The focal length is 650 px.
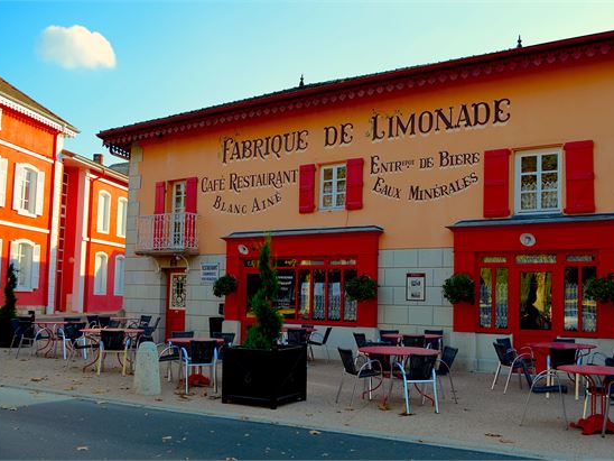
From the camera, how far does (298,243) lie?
1592 centimetres

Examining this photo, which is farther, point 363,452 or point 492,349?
point 492,349

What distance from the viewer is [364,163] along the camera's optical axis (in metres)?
15.3

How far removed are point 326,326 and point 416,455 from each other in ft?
29.3

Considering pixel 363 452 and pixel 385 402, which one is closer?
pixel 363 452

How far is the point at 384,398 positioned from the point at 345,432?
82.9 inches

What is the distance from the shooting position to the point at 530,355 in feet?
38.0

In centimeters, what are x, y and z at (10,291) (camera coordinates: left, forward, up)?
(773, 1712, -158)

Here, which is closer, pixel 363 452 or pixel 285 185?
pixel 363 452

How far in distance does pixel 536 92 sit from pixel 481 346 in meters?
5.34

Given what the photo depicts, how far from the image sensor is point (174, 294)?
1888 centimetres

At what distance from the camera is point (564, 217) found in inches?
495

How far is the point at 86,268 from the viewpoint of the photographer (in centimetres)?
3023

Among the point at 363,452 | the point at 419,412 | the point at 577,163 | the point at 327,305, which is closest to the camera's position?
the point at 363,452

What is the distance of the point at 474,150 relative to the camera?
45.5ft

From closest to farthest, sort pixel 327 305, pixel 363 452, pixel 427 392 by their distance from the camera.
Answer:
pixel 363 452 → pixel 427 392 → pixel 327 305

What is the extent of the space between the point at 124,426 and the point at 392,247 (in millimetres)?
8322

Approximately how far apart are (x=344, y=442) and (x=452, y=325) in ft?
23.4

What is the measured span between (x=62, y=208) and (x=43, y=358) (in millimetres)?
16232

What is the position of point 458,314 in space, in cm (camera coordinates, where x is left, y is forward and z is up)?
(-317, 1350, -176)

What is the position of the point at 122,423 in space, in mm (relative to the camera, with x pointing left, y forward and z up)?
(2214, 7855, -2316)

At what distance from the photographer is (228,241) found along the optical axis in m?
17.3

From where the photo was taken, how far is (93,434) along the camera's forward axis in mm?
7221
